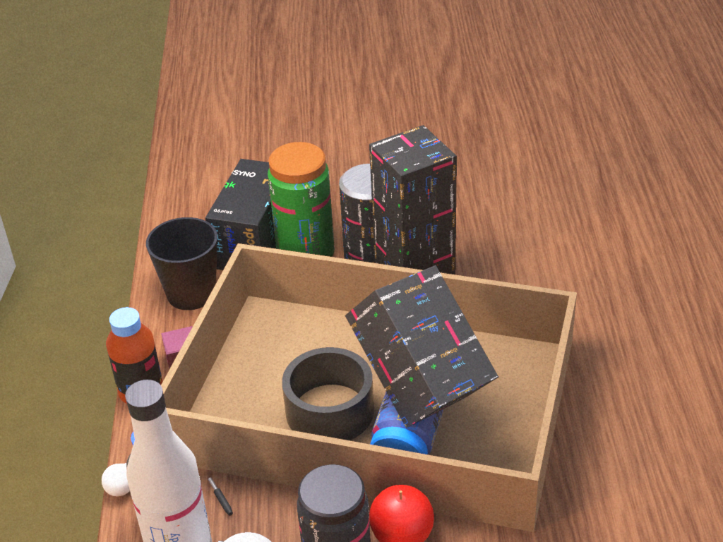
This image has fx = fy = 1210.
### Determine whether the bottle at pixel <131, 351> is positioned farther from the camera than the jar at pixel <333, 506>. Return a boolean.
true

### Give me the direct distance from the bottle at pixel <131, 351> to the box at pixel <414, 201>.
About 0.33 m.

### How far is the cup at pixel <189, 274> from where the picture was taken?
The cup at pixel <189, 274> sits about 1.35 m away.

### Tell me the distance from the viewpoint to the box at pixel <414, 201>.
1.27 m from the camera.

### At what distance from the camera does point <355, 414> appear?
Its depth is about 1.21 m.

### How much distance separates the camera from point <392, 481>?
I'd estimate 1.14 m.

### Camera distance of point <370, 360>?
Looks like 1.17 m.

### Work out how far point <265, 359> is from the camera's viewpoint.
Roughly 1.32 m.

